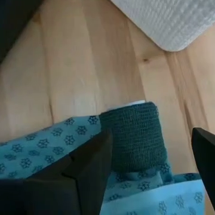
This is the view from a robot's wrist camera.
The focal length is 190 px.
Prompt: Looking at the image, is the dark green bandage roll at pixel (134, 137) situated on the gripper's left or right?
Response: Going by the photo, left.

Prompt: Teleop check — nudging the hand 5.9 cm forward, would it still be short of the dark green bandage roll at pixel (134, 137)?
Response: No

